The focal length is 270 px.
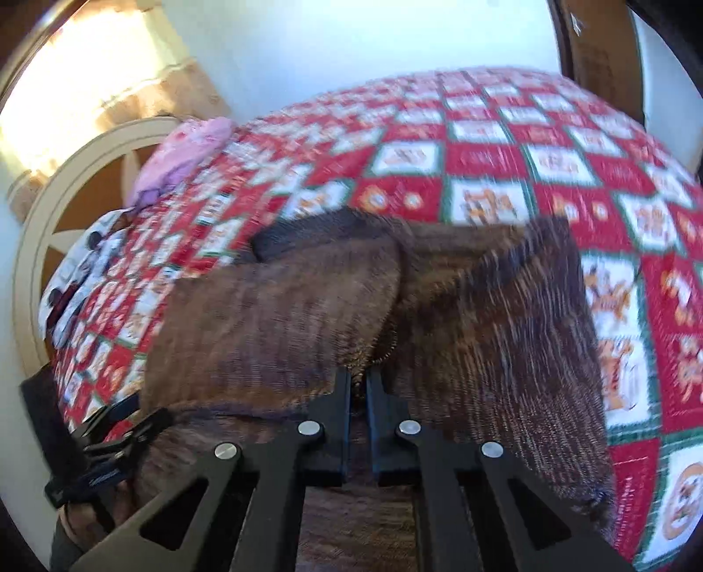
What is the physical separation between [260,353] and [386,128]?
0.404m

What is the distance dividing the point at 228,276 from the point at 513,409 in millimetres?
270

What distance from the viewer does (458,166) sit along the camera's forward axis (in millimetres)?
262

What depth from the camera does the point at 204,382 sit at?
0.613 feet

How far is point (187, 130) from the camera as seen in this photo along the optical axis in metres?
0.960

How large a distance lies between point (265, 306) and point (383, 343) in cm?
10.4

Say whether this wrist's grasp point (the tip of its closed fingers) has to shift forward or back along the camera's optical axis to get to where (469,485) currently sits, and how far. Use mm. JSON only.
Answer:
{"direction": "back", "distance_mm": 70}

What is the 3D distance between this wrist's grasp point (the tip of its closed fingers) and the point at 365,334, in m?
0.030

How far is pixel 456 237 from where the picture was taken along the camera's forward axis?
191 mm

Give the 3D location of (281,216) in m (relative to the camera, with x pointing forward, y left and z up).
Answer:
(0.312, 0.090, 0.106)

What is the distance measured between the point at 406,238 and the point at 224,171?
659 millimetres

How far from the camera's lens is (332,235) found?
0.244 meters

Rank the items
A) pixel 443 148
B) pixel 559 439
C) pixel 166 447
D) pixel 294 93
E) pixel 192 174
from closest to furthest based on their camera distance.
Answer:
1. pixel 559 439
2. pixel 166 447
3. pixel 443 148
4. pixel 192 174
5. pixel 294 93

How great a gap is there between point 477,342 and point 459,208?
14.6 centimetres

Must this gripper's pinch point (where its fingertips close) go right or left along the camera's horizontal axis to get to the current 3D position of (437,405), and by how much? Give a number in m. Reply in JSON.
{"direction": "right", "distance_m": 0.042}

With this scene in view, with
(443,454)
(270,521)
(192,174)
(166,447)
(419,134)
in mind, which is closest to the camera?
(270,521)

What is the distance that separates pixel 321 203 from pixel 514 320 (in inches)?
9.28

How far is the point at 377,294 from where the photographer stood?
0.173 meters

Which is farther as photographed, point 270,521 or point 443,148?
point 443,148

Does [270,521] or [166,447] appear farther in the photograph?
[166,447]

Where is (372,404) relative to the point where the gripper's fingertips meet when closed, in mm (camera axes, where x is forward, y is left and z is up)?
(-38, -5, 1)

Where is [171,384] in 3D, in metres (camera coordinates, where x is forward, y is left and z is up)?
(0.199, 0.168, -0.075)

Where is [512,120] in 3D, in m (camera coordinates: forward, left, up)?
(0.308, -0.258, 0.297)

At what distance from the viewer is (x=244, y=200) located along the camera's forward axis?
0.429 metres

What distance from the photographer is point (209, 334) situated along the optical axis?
216 millimetres

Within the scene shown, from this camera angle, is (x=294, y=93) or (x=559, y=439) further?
(x=294, y=93)

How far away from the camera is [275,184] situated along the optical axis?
41.1 centimetres
